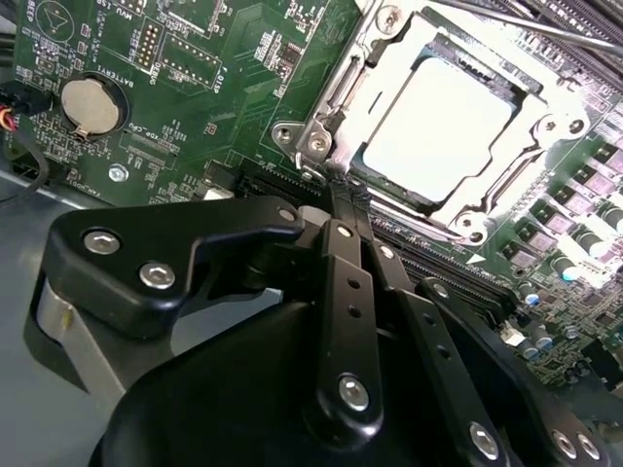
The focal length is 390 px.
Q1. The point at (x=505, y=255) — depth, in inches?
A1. About 6.7 in

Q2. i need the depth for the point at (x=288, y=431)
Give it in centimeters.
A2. About 6.1 cm

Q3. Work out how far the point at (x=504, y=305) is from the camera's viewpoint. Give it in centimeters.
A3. About 17.9 cm

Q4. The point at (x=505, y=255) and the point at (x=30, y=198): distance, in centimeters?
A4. About 19.8 cm

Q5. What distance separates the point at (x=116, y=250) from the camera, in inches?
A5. About 2.9 in

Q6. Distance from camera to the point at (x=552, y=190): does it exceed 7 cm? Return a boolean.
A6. True

